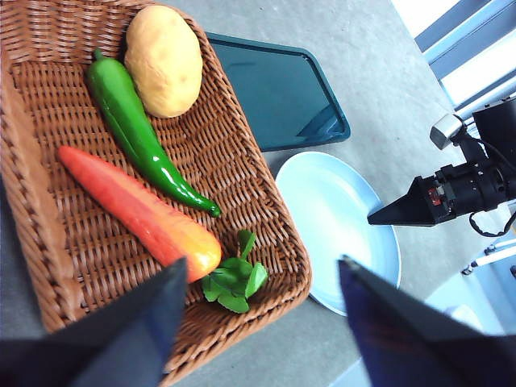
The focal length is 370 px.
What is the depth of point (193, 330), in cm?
8.2
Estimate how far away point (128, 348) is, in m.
0.06
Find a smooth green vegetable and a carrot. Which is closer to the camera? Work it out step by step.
Smooth green vegetable: at (110, 82), depth ≈ 29.2 cm
Carrot: at (171, 235), depth ≈ 26.3 cm
Comparison: 26.3 < 29.2
Closer: carrot
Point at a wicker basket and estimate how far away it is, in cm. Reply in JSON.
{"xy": [85, 260], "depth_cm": 25.5}
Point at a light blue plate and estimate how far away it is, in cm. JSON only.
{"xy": [330, 201], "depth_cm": 46.2}
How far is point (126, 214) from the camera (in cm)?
26.6
